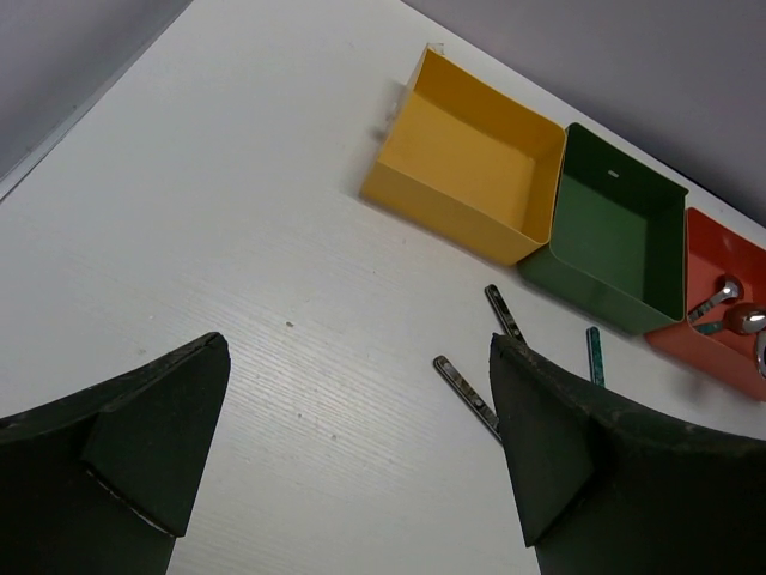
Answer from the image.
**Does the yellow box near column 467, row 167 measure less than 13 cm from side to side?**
No

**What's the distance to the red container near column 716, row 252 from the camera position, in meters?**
0.646 m

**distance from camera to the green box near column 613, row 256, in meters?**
0.594 m

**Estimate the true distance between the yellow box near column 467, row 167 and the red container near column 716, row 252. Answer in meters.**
0.384 m

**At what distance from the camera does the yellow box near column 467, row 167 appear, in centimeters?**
56.5 cm

